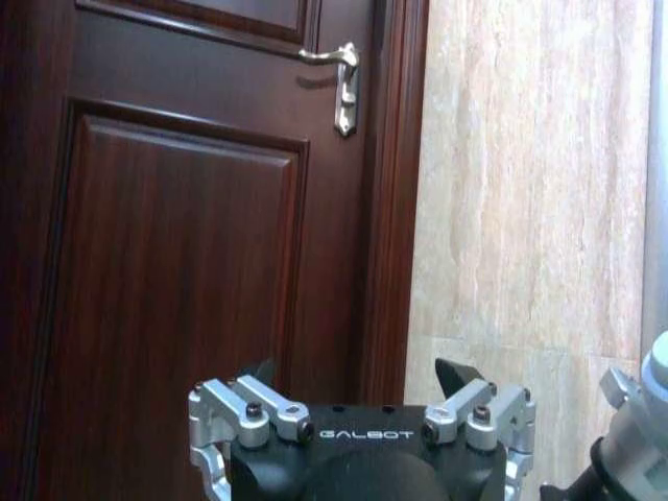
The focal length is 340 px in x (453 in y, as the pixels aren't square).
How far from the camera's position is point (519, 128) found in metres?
0.652

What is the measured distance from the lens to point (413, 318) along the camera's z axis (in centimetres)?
59.7

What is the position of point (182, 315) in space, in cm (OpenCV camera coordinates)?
(-29.7, 8.7, 63.2)

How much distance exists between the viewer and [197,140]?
648 mm

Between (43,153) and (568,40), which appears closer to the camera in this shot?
(43,153)

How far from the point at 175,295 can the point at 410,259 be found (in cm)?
43.5

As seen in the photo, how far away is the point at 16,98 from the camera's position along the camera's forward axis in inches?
23.45

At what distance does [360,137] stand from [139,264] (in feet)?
1.514

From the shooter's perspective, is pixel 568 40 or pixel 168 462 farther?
pixel 568 40

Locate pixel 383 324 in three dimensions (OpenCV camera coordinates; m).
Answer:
(0.073, 0.089, 0.576)

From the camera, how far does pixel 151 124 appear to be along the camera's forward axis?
0.635 meters

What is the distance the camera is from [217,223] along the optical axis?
648 millimetres

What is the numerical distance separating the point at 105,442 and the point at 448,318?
0.637m

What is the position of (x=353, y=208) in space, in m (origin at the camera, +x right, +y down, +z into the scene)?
(0.025, -0.069, 0.689)

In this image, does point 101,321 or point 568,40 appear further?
point 568,40

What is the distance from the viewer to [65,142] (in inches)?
23.90

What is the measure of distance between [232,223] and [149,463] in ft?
1.189

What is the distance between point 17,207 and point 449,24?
81.9 centimetres

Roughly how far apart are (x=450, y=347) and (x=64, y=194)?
28.46 inches

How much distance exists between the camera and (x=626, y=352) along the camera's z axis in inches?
25.98

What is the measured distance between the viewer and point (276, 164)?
0.671 metres
